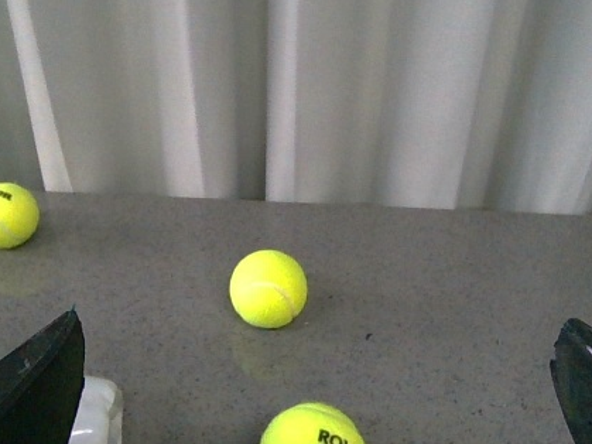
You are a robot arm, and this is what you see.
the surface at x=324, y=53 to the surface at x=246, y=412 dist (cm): 37.1
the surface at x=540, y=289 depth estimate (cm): 57.0
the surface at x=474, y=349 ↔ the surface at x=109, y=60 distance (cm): 48.8
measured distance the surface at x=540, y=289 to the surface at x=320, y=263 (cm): 21.8
